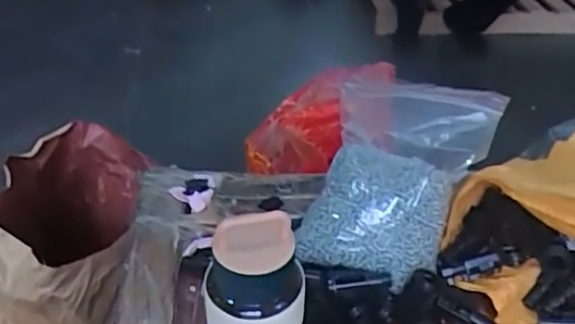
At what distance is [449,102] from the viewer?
562 millimetres

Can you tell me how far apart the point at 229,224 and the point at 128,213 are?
2.294ft

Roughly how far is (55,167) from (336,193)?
70.9 cm

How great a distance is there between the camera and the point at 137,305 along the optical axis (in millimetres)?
495

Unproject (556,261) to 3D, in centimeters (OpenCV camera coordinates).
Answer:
(23.9, 8.8, 52.3)

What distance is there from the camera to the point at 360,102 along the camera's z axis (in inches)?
21.25

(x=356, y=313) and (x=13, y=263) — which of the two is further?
(x=13, y=263)

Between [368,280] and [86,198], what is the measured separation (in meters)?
0.735

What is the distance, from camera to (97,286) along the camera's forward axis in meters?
0.785

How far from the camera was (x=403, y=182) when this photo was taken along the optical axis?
1.683 ft

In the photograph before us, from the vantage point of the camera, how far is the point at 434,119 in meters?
0.573

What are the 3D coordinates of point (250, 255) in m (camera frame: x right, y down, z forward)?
(-0.026, 0.067, 0.421)

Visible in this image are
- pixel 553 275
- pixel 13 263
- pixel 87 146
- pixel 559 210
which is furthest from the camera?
pixel 87 146

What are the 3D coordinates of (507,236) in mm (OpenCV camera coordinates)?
(204, 69, 548)

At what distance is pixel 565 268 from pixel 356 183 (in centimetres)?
19.8

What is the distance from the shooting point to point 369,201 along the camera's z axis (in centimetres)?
51.0

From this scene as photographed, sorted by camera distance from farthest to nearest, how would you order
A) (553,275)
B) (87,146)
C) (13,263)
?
(87,146), (13,263), (553,275)

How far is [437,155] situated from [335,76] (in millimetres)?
411

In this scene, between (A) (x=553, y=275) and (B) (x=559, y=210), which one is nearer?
(B) (x=559, y=210)

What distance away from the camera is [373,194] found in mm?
511

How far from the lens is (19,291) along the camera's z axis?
76.0 centimetres

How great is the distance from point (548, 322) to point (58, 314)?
619mm

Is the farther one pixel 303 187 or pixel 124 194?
pixel 124 194
